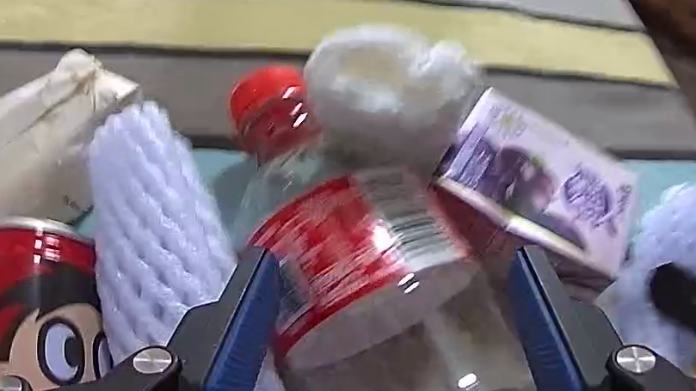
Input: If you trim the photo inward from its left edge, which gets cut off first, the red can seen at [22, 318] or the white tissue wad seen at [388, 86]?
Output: the red can
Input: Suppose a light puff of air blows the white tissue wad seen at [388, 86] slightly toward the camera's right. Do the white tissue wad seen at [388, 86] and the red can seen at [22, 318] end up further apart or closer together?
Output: further apart
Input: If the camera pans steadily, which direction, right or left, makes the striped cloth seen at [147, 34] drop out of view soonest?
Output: right
